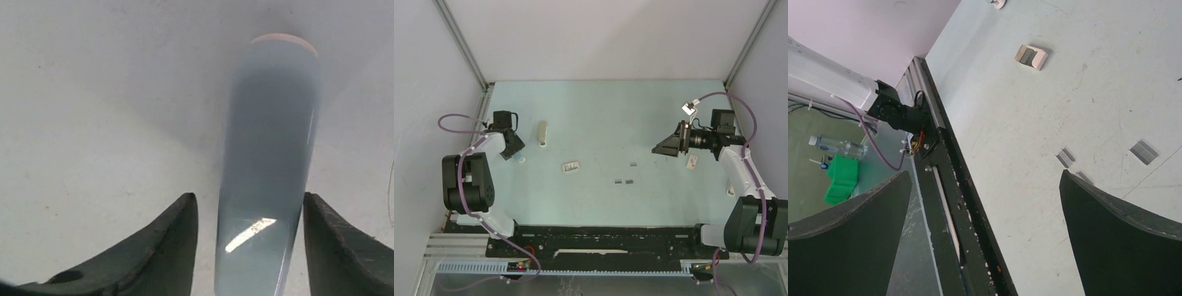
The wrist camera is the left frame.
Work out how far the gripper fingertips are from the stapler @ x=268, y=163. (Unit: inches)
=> 1.1 inches
